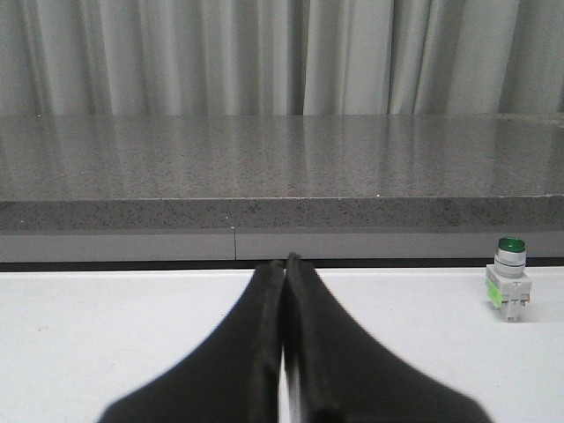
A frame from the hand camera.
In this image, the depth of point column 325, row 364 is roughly 7 cm.
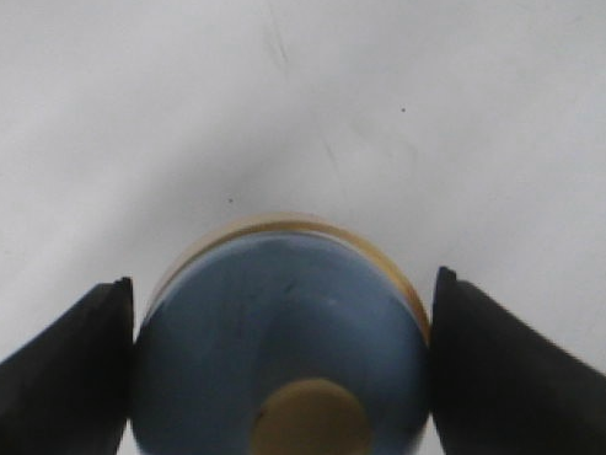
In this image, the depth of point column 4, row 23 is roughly 22 cm.
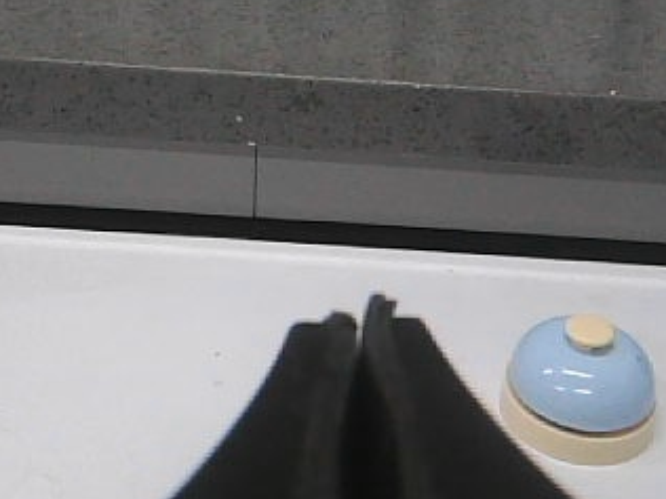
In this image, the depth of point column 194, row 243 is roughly 55 cm.
